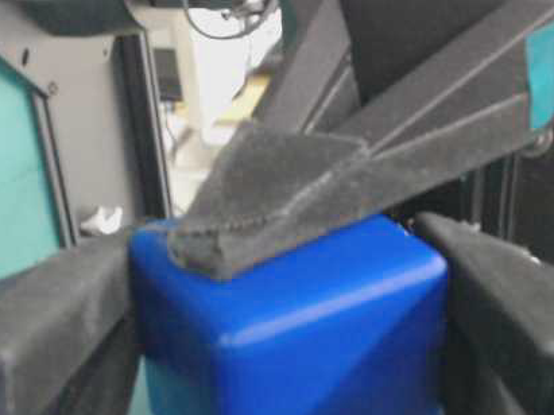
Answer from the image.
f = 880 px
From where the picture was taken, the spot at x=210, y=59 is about 90.1 centimetres away.
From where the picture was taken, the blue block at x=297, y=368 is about 12.2 centimetres away.
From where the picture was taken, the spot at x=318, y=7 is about 19.8 centimetres away.
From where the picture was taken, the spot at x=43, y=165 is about 61.4 centimetres away.
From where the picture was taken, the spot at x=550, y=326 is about 9.9 centimetres away.
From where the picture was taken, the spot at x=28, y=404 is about 9.6 centimetres away.
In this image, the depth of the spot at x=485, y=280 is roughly 11.7 centimetres.
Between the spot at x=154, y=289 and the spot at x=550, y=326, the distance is 5.9 centimetres.
